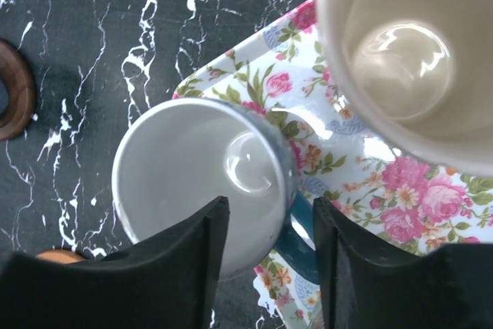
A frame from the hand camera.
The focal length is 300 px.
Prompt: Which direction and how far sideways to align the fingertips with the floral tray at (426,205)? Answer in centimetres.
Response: My estimate is 10.9 centimetres right.

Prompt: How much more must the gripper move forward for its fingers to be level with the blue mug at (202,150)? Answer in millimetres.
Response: Roughly 40 millimetres ahead of the tips.

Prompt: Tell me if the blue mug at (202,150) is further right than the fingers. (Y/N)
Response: N

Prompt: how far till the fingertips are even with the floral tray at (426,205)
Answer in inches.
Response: 1.2 inches forward.

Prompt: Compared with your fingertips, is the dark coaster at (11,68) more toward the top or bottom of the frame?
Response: The dark coaster at (11,68) is nearer the top of the frame than the fingertips.

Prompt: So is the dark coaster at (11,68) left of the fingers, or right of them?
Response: left

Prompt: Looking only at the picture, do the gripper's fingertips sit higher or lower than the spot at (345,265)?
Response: In the picture, the gripper's fingertips appear higher than the spot at (345,265).

